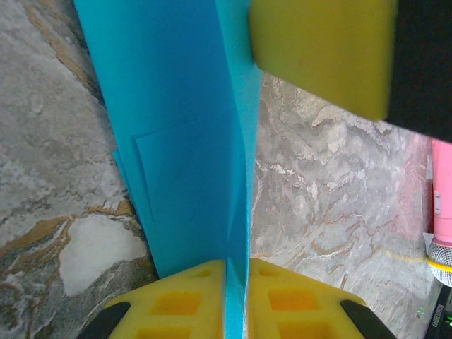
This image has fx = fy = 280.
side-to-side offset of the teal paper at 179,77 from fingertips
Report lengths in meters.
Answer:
0.015 meters to the left
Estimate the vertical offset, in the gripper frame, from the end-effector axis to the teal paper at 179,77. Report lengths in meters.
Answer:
0.062 meters up
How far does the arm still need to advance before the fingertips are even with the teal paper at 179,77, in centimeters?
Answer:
around 1.2 centimeters
